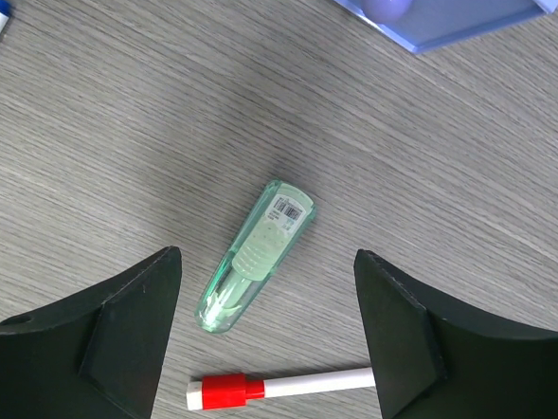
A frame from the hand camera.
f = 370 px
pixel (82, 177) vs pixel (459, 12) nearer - Pixel (459, 12).
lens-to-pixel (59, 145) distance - 17 centimetres.
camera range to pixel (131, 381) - 10 centimetres.
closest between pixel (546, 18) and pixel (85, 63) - Pixel (85, 63).
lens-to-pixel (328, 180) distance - 19 centimetres.
